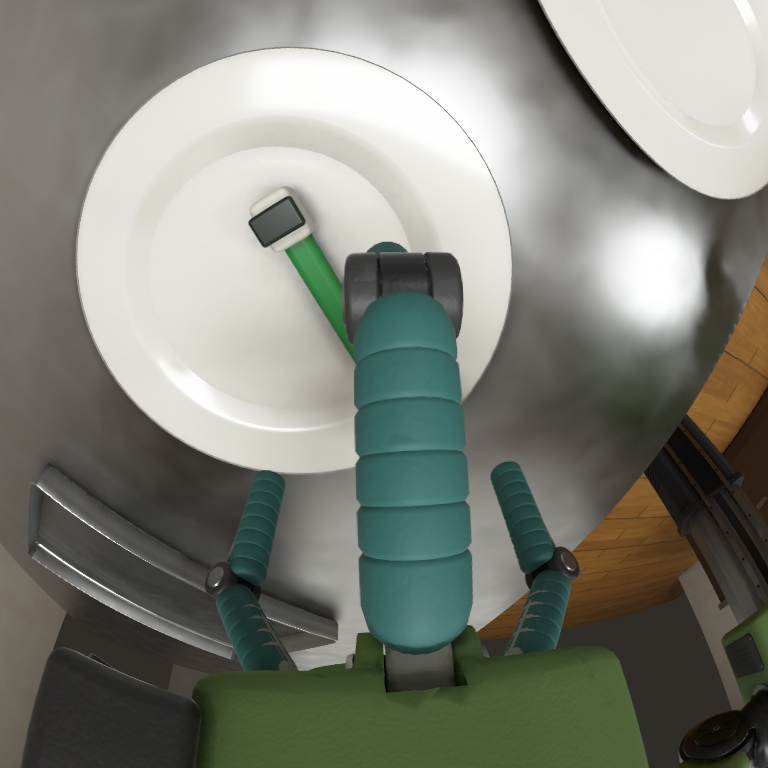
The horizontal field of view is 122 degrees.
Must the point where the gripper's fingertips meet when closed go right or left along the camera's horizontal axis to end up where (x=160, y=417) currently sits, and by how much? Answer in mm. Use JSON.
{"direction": "left", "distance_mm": 158}

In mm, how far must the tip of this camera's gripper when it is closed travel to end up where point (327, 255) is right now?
99

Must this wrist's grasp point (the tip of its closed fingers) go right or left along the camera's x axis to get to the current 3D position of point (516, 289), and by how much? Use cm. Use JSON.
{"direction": "right", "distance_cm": 7.6}

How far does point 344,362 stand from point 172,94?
0.18 meters

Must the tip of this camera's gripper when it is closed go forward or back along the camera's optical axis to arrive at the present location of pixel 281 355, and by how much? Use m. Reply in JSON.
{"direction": "forward", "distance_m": 0.080}

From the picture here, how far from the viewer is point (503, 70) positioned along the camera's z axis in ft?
0.42

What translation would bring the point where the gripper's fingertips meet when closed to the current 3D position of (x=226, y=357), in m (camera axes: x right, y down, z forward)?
(-0.099, -0.031, 0.079)

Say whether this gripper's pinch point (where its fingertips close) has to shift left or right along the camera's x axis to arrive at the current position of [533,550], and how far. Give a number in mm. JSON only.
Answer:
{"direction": "right", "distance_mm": 49}

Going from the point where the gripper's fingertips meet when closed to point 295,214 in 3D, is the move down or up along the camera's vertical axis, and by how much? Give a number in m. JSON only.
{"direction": "up", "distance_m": 0.089}

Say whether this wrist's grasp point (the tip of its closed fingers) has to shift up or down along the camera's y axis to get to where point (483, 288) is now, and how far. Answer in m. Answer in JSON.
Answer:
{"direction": "up", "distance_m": 0.064}

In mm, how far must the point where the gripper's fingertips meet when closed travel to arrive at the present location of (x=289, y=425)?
120

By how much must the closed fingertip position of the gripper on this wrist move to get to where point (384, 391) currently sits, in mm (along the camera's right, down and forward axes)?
(-1, -13, -90)

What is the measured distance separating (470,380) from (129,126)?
242mm

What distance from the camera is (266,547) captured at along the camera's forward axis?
0.11m

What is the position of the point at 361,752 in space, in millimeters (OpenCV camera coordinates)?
(-2, 36, 22)

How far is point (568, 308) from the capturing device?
204 mm

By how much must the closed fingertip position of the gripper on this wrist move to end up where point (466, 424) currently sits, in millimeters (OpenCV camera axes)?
(57, 14, 121)

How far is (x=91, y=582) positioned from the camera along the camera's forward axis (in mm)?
425

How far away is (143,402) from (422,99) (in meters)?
0.25

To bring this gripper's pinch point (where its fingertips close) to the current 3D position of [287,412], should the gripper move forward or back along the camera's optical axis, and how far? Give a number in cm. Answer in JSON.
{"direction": "forward", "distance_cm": 10.0}
